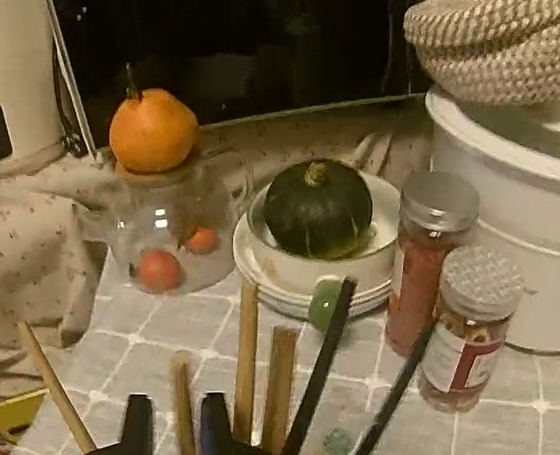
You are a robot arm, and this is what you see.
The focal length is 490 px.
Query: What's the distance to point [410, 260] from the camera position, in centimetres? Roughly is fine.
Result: 35 cm
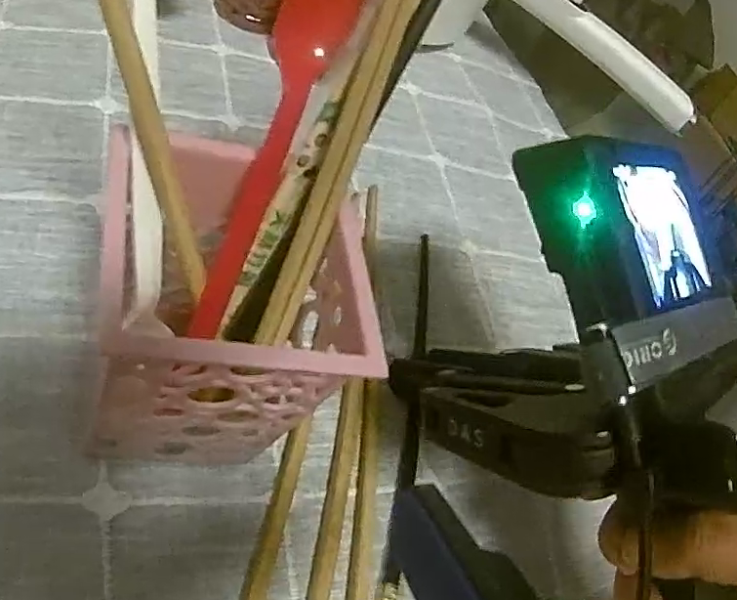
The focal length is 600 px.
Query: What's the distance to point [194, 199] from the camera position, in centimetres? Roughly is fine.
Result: 19 cm
